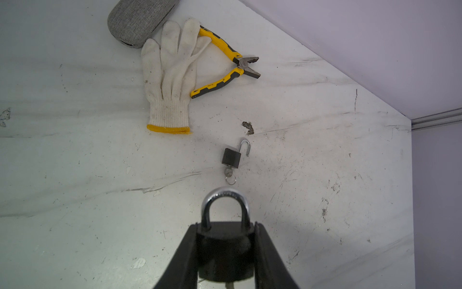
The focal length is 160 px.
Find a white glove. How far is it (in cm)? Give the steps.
Pixel: (170, 75)
Opposite edges: (156, 131), (180, 27)
Apparent span = √((180 − 156)² + (131 − 27)²) = 107 px
Physical span ≈ 20.1 cm
Distance from the camera = focal length × physical span ÷ apparent span = 160 × 20.1 ÷ 107 = 30.1 cm
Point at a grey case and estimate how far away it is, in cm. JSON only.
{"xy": [137, 17], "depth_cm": 26.6}
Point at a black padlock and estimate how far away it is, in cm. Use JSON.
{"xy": [225, 246], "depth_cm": 7.8}
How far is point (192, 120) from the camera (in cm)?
30.1
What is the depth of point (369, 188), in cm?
43.6
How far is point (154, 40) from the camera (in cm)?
29.2
